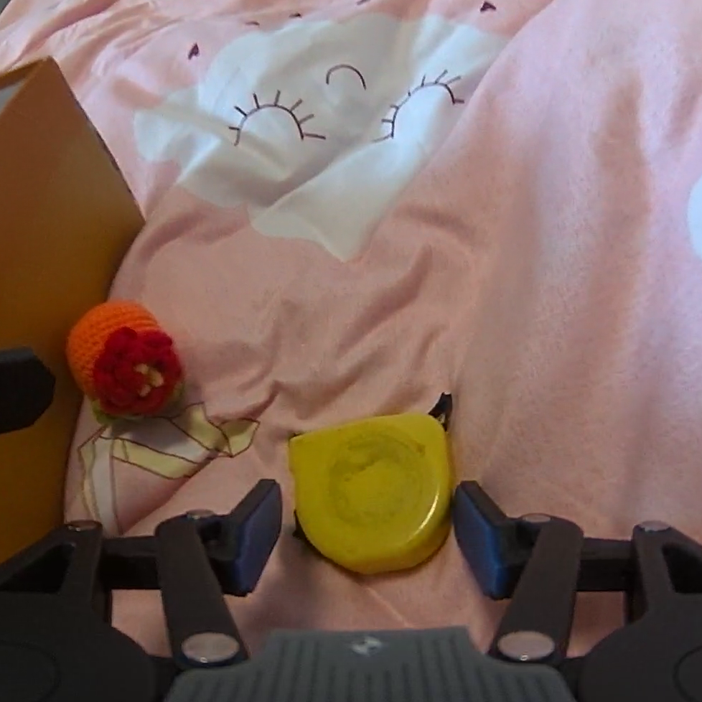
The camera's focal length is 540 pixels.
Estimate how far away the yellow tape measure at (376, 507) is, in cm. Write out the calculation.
Actual size ≈ 4.5 cm
Endpoints: (363, 418), (386, 573)
Apparent size = √((386 − 363)² + (573 − 418)²) = 157 px
Depth = focal length × actual size ÷ apparent size = 540 × 4.5 ÷ 157 = 15.5 cm
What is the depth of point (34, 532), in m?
0.171
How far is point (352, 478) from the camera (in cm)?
15.3
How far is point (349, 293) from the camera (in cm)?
20.6
